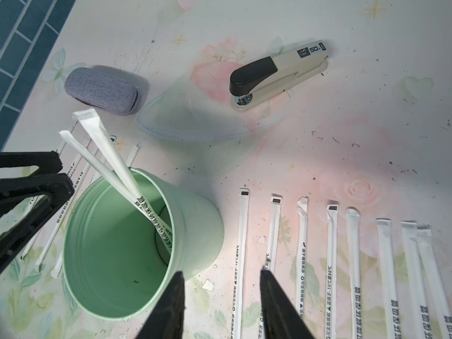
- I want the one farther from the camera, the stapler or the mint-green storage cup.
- The stapler
